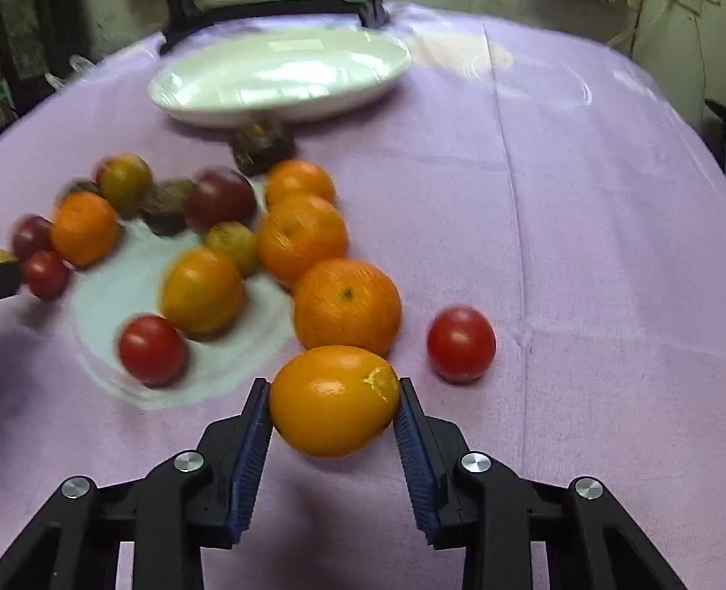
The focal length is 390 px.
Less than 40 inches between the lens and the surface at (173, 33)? Yes.
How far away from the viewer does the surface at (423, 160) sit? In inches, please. 10.2 inches.
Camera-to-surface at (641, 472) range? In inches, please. 4.8 inches.
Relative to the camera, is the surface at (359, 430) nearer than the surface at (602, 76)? Yes.
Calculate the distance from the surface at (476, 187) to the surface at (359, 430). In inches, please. 7.5 inches.
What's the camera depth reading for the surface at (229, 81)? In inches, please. 14.1 inches.
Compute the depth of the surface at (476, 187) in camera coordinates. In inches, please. 9.4 inches.
